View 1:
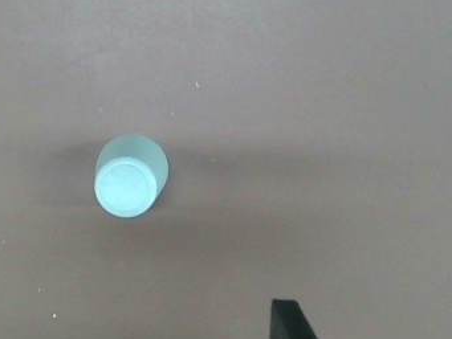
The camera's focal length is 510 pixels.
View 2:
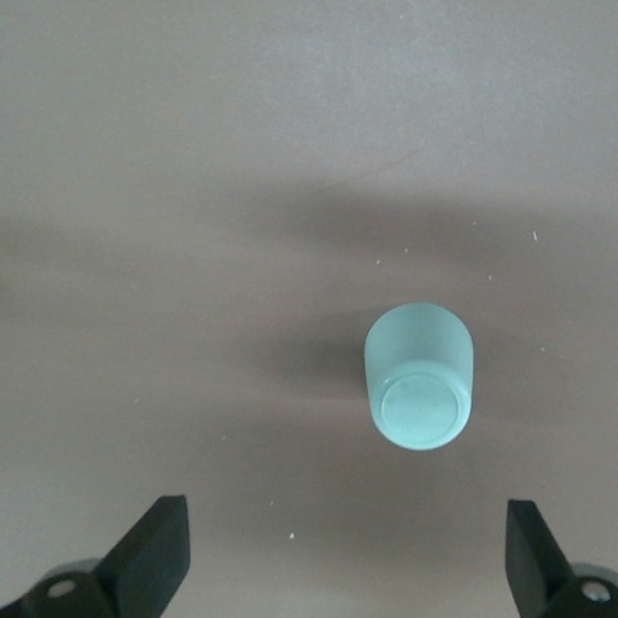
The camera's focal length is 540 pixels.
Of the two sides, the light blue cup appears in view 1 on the left.
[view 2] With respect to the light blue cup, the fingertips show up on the left side of the frame.
